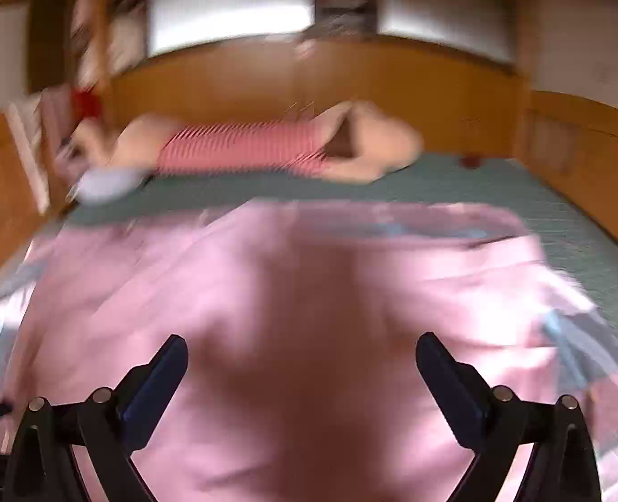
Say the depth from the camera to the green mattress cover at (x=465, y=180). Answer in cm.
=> The camera is 78.7 cm from the green mattress cover at (x=465, y=180).
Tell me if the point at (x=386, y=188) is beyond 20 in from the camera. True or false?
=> True
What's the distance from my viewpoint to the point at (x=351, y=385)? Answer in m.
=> It's about 0.228 m away.
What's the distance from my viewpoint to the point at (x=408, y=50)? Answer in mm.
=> That's 856 mm.
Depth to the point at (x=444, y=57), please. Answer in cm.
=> Close to 85.9 cm.
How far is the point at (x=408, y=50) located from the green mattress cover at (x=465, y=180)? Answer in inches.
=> Around 23.6 in.
